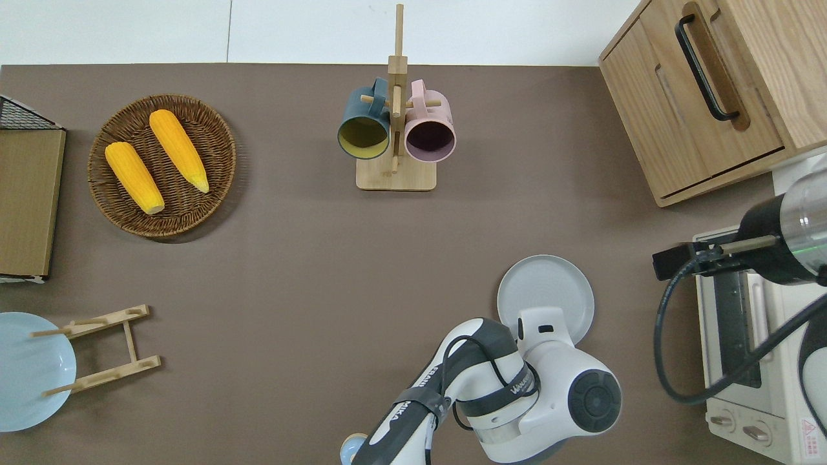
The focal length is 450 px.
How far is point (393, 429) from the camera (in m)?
0.449
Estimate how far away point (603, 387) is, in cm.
49.9
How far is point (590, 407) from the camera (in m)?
0.492
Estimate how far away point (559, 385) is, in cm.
50.8
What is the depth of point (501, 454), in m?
0.527
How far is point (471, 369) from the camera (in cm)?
51.1
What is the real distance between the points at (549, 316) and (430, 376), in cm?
23.5
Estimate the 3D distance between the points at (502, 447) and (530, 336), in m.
0.169
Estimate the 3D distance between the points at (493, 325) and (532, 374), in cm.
10.2
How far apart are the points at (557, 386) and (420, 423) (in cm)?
16.8
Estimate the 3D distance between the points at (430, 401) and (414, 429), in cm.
3.4
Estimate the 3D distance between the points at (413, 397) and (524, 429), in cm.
14.0
